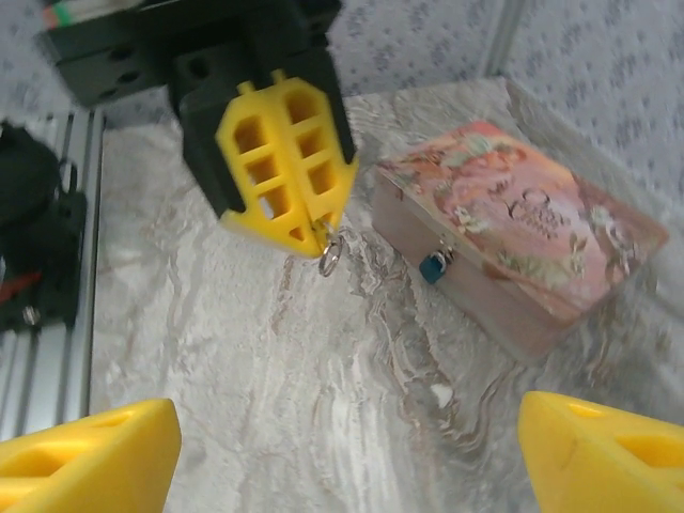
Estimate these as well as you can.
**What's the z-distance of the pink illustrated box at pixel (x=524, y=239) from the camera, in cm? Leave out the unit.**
37.9

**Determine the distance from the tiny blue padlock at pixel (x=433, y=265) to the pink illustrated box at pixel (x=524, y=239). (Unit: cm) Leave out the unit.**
8.8

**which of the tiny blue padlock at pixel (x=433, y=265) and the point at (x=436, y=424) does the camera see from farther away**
tiny blue padlock at pixel (x=433, y=265)

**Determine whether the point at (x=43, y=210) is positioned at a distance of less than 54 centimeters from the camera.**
Yes

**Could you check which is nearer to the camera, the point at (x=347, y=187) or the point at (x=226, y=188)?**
point at (x=226, y=188)

